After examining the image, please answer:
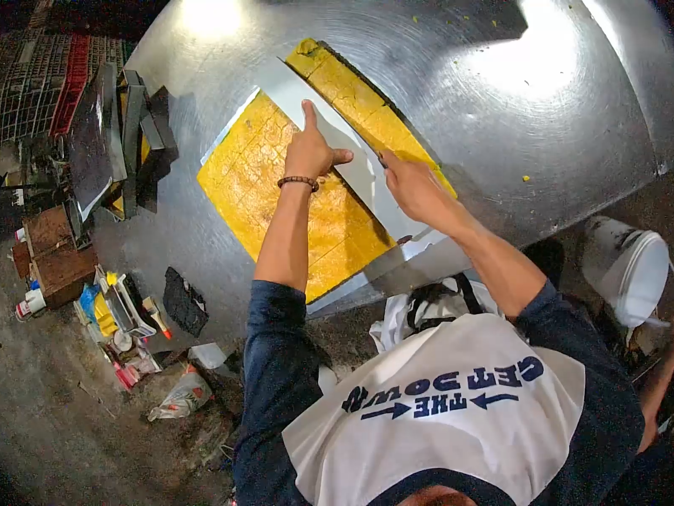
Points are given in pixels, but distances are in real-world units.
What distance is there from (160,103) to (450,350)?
90.7cm

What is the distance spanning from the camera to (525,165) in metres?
0.363

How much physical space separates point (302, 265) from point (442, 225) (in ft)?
0.634

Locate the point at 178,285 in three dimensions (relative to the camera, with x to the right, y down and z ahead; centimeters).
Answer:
(-55.9, 11.6, 79.0)

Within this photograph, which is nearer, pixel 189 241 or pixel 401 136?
pixel 401 136

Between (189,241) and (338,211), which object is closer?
(338,211)

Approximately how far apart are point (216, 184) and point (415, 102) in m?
0.466

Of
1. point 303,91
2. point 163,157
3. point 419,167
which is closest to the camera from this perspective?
point 419,167

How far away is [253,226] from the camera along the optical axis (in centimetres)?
56.2

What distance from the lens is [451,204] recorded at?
12.13 inches

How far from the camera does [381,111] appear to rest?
0.399m

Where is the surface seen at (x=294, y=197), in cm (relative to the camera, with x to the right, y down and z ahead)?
(-5.6, -7.4, 33.9)

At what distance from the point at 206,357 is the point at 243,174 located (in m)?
1.752

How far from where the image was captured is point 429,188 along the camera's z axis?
314 mm

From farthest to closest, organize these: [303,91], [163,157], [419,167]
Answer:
[163,157], [303,91], [419,167]

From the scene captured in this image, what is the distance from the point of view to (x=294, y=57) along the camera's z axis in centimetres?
39.2

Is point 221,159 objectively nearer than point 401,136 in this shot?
No

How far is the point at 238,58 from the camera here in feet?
1.489

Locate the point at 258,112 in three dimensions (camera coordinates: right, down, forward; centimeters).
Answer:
(-16.0, -28.8, 46.0)

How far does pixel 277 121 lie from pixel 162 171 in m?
0.435

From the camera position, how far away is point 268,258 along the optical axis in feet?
1.093

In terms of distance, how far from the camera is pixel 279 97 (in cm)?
42.0

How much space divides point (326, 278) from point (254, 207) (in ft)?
0.725
